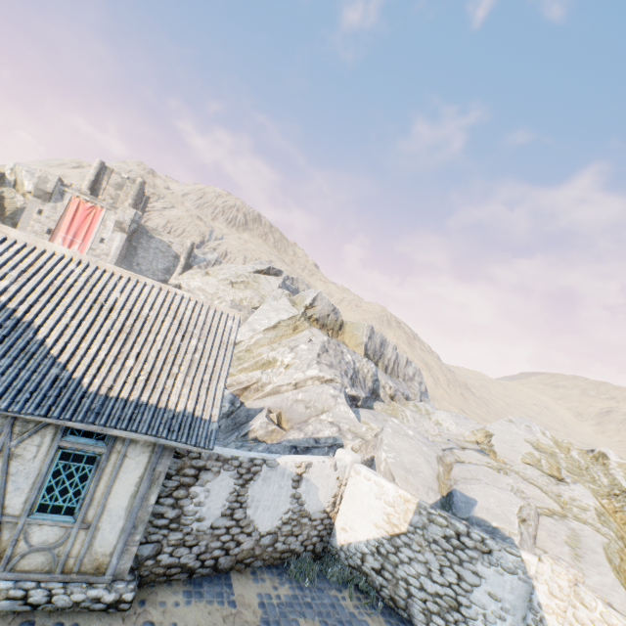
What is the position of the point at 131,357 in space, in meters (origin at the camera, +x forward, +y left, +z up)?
(6.96, 4.04, -0.99)

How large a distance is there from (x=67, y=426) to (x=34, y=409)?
0.72 meters

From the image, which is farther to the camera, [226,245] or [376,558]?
[226,245]

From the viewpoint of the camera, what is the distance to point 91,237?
33938 mm

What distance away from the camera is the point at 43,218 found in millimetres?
32438

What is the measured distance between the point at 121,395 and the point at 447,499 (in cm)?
1077

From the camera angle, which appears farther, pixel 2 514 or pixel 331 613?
pixel 331 613

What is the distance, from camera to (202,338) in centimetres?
813

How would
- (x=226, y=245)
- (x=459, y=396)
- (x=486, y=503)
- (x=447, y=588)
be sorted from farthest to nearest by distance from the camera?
(x=226, y=245) → (x=459, y=396) → (x=486, y=503) → (x=447, y=588)

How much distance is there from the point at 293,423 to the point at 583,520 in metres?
12.0

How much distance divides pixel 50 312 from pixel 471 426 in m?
22.6

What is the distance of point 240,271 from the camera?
132 feet

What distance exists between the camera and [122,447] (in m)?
6.34

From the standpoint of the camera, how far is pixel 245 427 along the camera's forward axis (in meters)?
16.8

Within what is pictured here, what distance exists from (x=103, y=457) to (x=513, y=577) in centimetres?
1012

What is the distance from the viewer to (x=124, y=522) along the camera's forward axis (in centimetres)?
637

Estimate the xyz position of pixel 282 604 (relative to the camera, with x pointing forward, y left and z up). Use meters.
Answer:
(7.68, 0.76, -7.16)

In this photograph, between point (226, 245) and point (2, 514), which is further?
point (226, 245)

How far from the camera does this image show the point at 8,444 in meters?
5.64

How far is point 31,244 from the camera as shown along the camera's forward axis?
24.1ft

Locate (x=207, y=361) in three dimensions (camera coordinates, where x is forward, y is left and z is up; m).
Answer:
(7.80, 2.62, -1.21)

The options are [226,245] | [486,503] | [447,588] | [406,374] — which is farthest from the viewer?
[226,245]

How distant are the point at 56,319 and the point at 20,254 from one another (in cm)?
196
